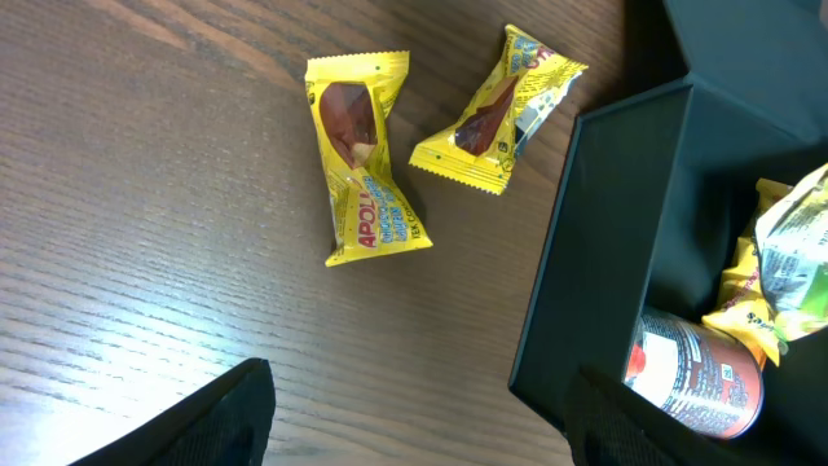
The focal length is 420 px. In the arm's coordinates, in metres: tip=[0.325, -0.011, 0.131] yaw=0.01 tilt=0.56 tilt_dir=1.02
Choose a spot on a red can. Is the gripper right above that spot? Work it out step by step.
Red can: pixel (694, 373)
Going straight down, the gripper lands at: (332, 297)
Offset right in the image ~ 0.175 m
Offset up in the image ~ -0.036 m
Image right, in the arm's axes = (cos(yaw), sin(yaw)) = (cos(0.01), sin(0.01)) = (1.000, 0.010)
Image up, in the arm's axes = (-sin(yaw), cos(yaw)) = (-0.010, 1.000)
Move = offset right * image right + offset up * image up = 0.175 * (1.000, 0.010) + (-0.036) * (-0.010, 1.000) = (0.175, -0.034) m
Target = tip + move = (0.325, -0.011) + (0.175, -0.034) = (0.500, -0.045) m
Distance to move = sqrt(0.175**2 + (-0.034)**2) = 0.178 m
Lined up (within 0.02 m)? 0.178 >= 0.02, so no
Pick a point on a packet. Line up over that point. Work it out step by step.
Packet: pixel (352, 82)
Going straight down, the gripper lands at: (332, 297)
Offset right in the image ~ 0.005 m
Offset up in the image ~ 0.110 m
Image right, in the arm's axes = (cos(yaw), sin(yaw)) = (cos(0.01), sin(0.01)) = (1.000, 0.010)
Image up, in the arm's axes = (-sin(yaw), cos(yaw)) = (-0.010, 1.000)
Move = offset right * image right + offset up * image up = 0.005 * (1.000, 0.010) + 0.110 * (-0.010, 1.000) = (0.004, 0.110) m
Target = tip + move = (0.325, -0.011) + (0.004, 0.110) = (0.329, 0.099) m
Distance to move = sqrt(0.004**2 + 0.110**2) = 0.110 m
Lined up before the move (within 0.02 m)? 0.110 >= 0.02, so no
